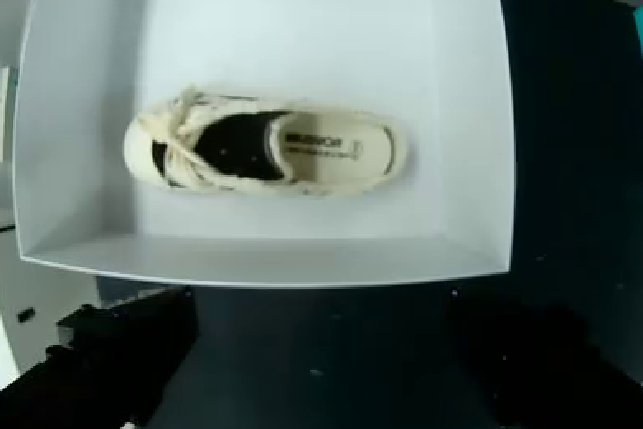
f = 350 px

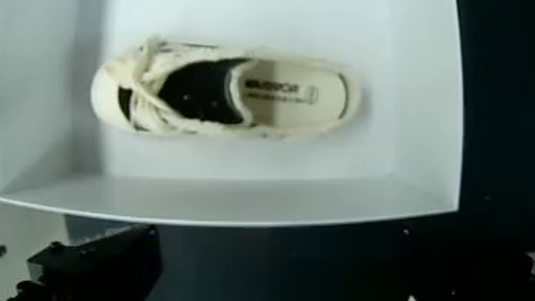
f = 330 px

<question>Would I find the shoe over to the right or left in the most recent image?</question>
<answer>left</answer>
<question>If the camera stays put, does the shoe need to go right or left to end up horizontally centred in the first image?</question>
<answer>right</answer>
